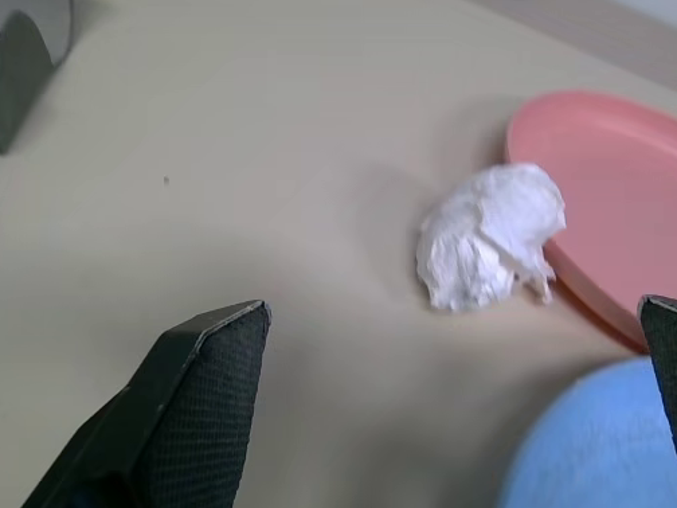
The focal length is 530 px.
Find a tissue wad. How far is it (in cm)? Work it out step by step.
Pixel: (484, 237)
Endpoints: (418, 243), (556, 231)
Size in the image = sqrt((556 - 418)^2 + (243 - 231)^2) = 139 px
Actual size: about 5.3 cm
Distance = focal length * actual size / size in the image = 530 * 5.3 / 139 = 20.2 cm
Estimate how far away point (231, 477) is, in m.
0.080
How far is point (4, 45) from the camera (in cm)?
17.6
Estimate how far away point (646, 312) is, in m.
0.100
